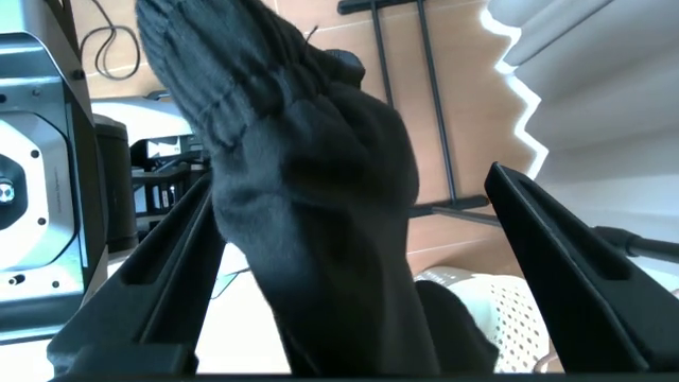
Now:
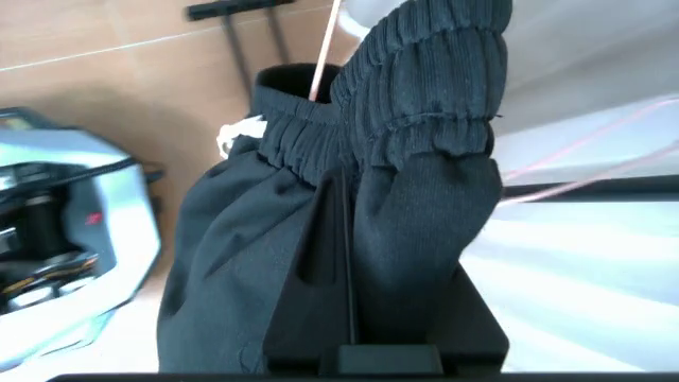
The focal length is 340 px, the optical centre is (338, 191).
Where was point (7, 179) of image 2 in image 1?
[175, 147]
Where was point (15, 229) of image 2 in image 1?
[174, 189]
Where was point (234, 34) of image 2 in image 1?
[382, 28]
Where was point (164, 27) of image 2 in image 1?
[316, 20]
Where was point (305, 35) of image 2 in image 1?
[453, 31]
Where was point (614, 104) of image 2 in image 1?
out of view
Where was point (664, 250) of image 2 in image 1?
out of view
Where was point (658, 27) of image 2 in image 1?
out of view
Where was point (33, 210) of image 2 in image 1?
[190, 175]
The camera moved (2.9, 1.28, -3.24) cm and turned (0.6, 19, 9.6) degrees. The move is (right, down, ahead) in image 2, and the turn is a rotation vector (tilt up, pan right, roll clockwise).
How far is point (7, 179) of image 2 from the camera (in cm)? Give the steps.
Match in image 1: (175, 147)
Lens distortion: too large to triangulate
Estimated depth ≈ 79.1 cm
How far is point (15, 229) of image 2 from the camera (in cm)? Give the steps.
Match in image 1: (174, 189)
Lens distortion: too large to triangulate
Estimated depth ≈ 77.9 cm
